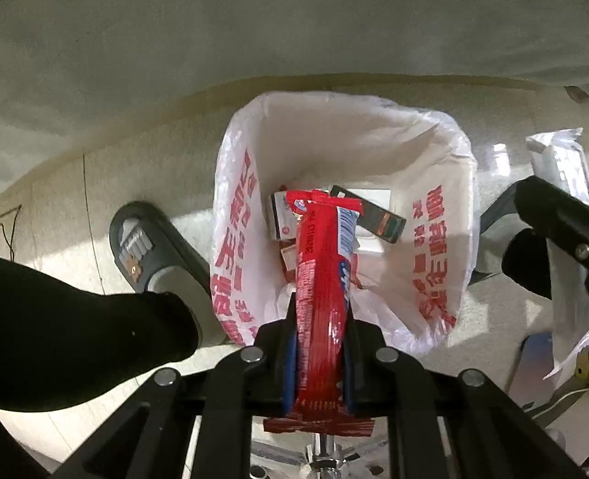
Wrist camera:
Q1. How far is the long red wrapper seen at x=323, y=289 from where the picture was taken, in centimeters?
A1. 10

Q2. What depth does the camera see pixel x=282, y=7 at, in centimeters?
A2. 12

Q3. How far is pixel x=129, y=47 from where the picture was taken, in centimeters?
A3. 12

Q4. what depth is pixel x=471, y=62 at
In centimeters, please.
A4. 21

Q5. From the camera's point of view, is pixel x=555, y=223 more than 3 cm away? True or false?
A5. true

Q6. how far past pixel x=327, y=216 is pixel x=459, y=339, depth-wise
In centimeters, please.
A6. 35

